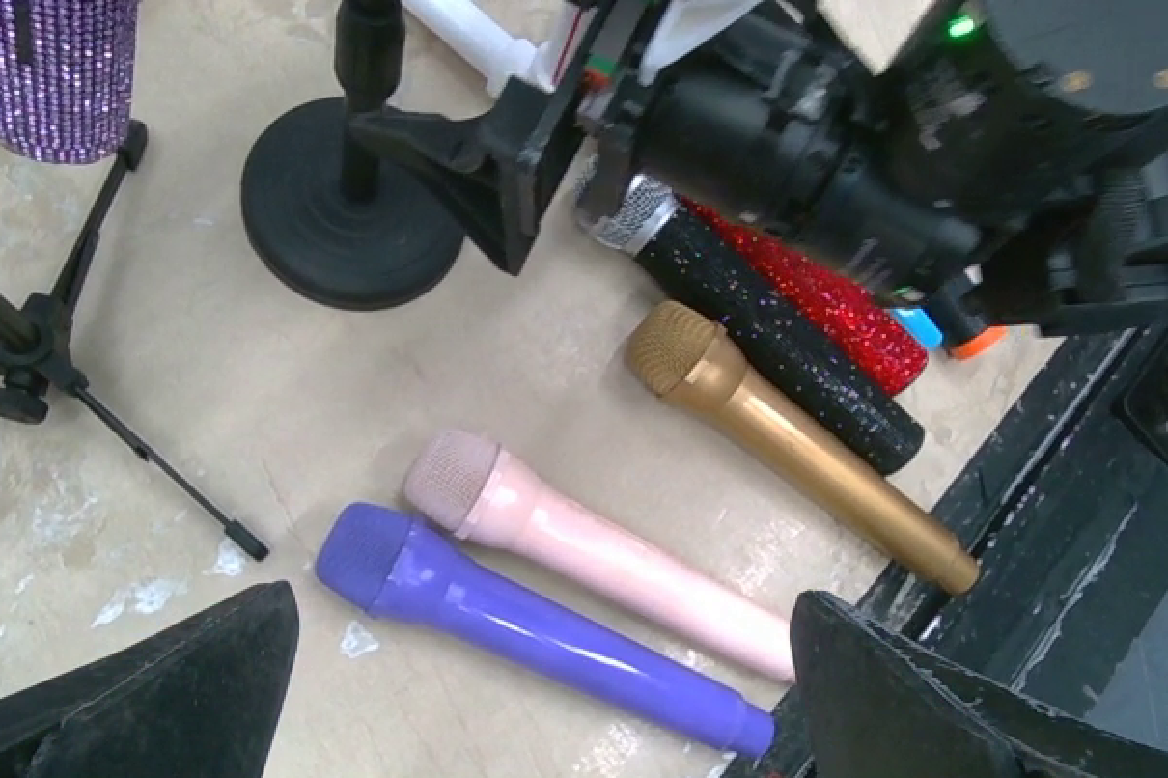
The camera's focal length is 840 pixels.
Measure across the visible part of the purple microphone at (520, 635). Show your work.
Real size ≈ 22.0 cm
Edge pixels: (330, 532), (735, 752)
Size in pixels = √((735 - 330)² + (752 - 532)²) = 461 px
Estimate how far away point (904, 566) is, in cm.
47.2
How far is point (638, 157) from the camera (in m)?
0.26
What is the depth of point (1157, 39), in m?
0.18
